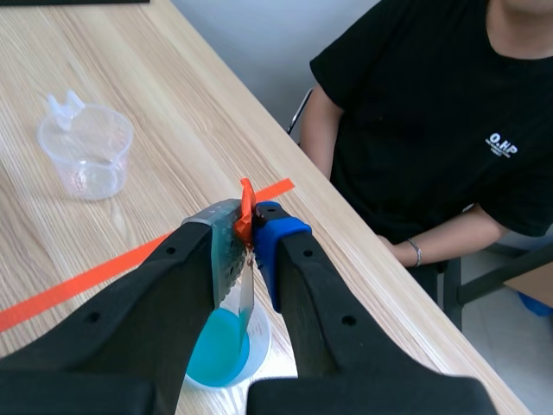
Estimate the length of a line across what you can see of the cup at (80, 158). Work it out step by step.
Real size ~ 11.2 cm
Opposite edges: (70, 194), (96, 105)
Size in pixels = sqrt((96 - 70)**2 + (194 - 105)**2) = 93 px
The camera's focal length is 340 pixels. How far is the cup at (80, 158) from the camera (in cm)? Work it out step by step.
Depth = focal length * real size / size in pixels = 340 * 11.2 / 93 = 40.9 cm
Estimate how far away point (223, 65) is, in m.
0.645
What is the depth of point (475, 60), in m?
0.530
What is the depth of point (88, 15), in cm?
60.2
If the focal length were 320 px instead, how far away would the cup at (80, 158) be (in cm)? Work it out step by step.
Depth = focal length * real size / size in pixels = 320 * 11.2 / 93 = 38.5 cm
